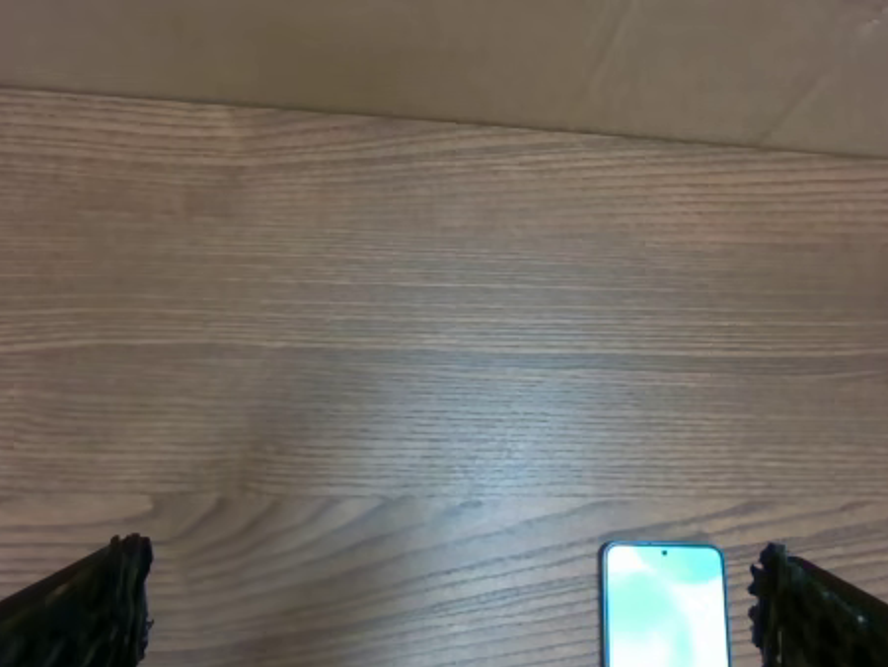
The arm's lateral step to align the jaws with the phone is 12.2 centimetres to the right.
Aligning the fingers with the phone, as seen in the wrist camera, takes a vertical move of 21.5 centimetres down.
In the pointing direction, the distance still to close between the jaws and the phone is 20.9 centimetres.
